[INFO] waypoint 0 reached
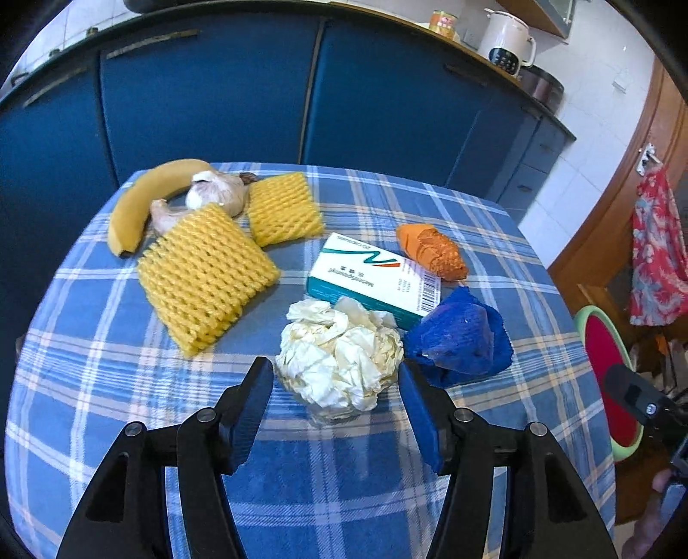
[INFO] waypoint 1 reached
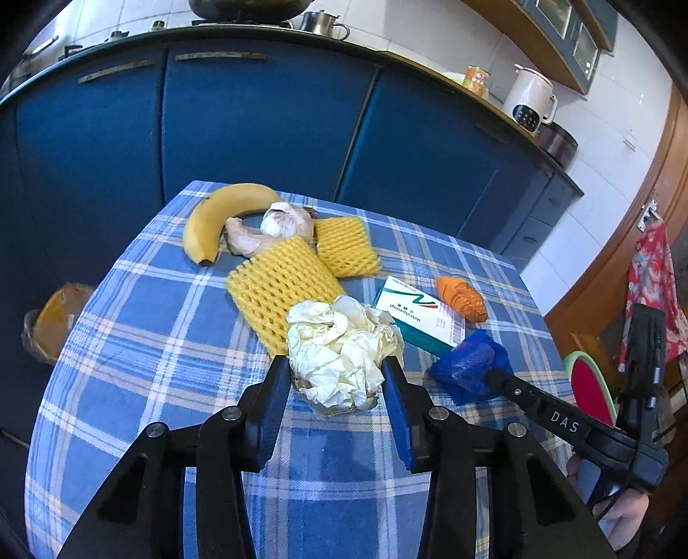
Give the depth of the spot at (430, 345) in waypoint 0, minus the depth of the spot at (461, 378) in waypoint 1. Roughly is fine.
-43 mm.

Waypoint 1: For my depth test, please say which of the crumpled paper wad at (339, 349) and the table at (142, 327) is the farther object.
The table.

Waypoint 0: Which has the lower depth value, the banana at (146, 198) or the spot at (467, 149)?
The banana at (146, 198).

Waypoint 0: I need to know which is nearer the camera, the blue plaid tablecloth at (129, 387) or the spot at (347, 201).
The blue plaid tablecloth at (129, 387).

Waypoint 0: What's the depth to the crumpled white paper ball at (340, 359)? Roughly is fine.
106 mm.

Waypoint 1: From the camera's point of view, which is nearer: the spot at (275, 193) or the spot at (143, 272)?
The spot at (143, 272).

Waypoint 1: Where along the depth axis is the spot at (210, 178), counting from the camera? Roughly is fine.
438 mm.

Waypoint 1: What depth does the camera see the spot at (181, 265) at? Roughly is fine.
213 mm.

